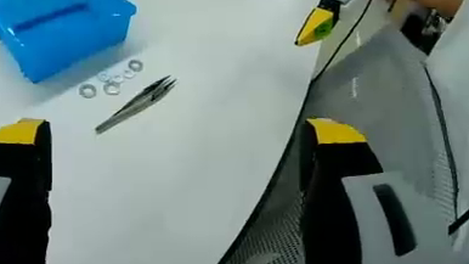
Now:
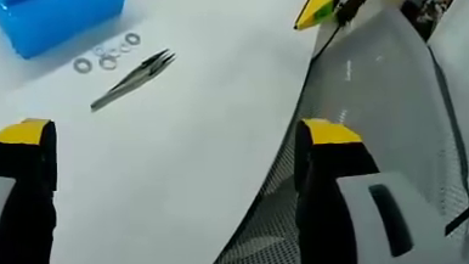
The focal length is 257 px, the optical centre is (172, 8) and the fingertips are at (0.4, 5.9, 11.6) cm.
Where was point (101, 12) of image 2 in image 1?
[105, 39]
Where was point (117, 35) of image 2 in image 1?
[120, 62]
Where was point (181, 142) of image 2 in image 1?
[181, 163]
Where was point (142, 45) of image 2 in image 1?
[145, 72]
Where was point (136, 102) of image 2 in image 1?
[139, 125]
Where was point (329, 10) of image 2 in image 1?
[329, 26]
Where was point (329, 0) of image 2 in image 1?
[329, 17]
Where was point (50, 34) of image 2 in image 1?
[56, 60]
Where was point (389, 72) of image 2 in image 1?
[387, 91]
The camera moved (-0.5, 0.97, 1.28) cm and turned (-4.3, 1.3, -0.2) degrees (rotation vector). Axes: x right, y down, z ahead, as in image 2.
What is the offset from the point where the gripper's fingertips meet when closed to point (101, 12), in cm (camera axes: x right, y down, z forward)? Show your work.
In image 1: (105, 39)
Lens distortion: small
With the camera's turn undone = (105, 39) rotated by (4.3, -1.3, 0.2) degrees = (99, 19)
Disparity in y = 19 - 12 = 7 px, too small to triangulate
Depth by eye ~ 30.4 cm
Right of the camera ~ -8.6 cm
Down from the camera ~ 0.5 cm
From the fingertips = (right, down, depth) - fingertips = (-8.6, 0.5, 30.4) - (0.4, 5.9, 11.6) = (-9.0, -5.4, 18.8) cm
Between the fingers? no
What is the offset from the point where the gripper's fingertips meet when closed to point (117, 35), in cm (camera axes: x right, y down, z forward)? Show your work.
In image 1: (120, 62)
Lens distortion: small
With the camera's turn undone = (120, 62) rotated by (4.3, -1.3, 0.2) degrees = (114, 42)
Disparity in y = 42 - 35 = 7 px, too small to triangulate
Depth by eye ~ 30.6 cm
Right of the camera ~ -6.7 cm
Down from the camera ~ 3.3 cm
From the fingertips = (right, down, depth) - fingertips = (-6.7, 3.3, 30.6) - (0.4, 5.9, 11.6) = (-7.1, -2.6, 19.0) cm
Between the fingers? no
